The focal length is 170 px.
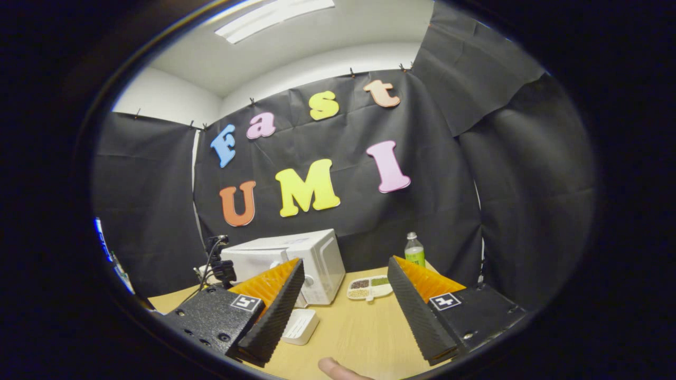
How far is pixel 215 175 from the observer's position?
996 mm

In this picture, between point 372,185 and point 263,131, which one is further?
point 263,131

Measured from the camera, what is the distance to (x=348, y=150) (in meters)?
0.897

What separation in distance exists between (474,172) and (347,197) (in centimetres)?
68.0

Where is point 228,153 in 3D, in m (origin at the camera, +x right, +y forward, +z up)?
(-0.807, 1.009, 0.328)

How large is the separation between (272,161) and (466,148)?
110.1cm

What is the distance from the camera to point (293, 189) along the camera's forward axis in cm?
92.4

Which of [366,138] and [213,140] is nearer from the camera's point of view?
[366,138]

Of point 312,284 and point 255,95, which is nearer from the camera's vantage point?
point 312,284

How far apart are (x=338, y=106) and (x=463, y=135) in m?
0.759

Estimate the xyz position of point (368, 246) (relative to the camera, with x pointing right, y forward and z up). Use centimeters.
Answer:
(14.3, 79.8, -30.1)

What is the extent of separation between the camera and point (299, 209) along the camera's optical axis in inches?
35.51

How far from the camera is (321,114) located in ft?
3.144

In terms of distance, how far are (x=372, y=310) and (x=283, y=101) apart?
1.398 meters

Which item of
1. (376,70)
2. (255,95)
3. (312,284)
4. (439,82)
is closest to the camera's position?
(312,284)

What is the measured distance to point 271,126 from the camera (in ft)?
3.250

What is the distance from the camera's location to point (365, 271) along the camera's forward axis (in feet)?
2.262

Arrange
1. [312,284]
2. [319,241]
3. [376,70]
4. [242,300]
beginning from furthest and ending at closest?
[376,70], [319,241], [312,284], [242,300]

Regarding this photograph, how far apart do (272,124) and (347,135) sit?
525mm

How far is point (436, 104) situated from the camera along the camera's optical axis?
0.767 meters

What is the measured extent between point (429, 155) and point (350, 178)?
17.52 inches

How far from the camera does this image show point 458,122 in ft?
2.108

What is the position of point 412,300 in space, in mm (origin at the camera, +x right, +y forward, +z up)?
(47, 82, -79)
